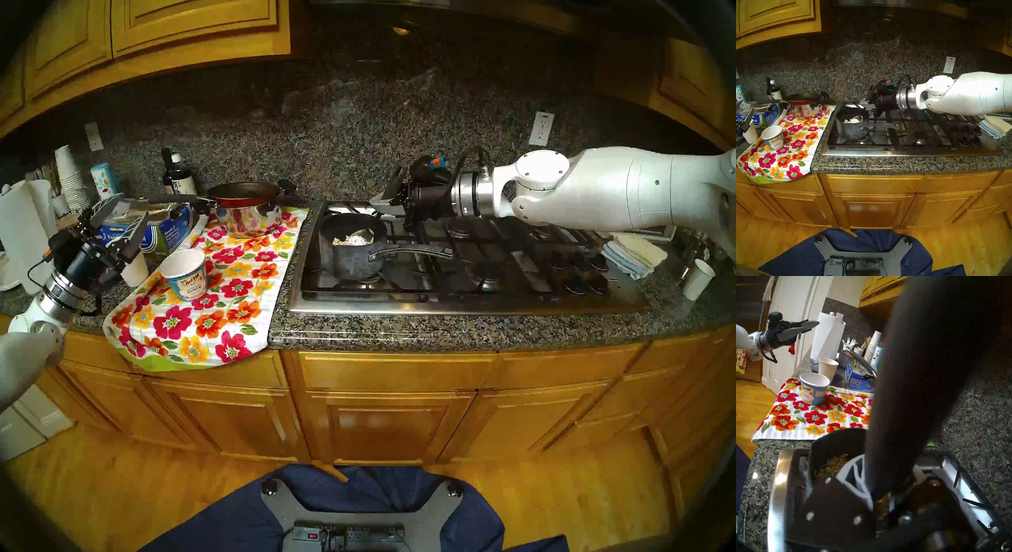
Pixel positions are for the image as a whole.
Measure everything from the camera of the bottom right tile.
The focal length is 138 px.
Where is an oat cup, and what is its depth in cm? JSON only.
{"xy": [814, 389], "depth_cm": 41.3}
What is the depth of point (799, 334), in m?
1.281
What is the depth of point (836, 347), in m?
0.785
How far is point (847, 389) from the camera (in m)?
0.638
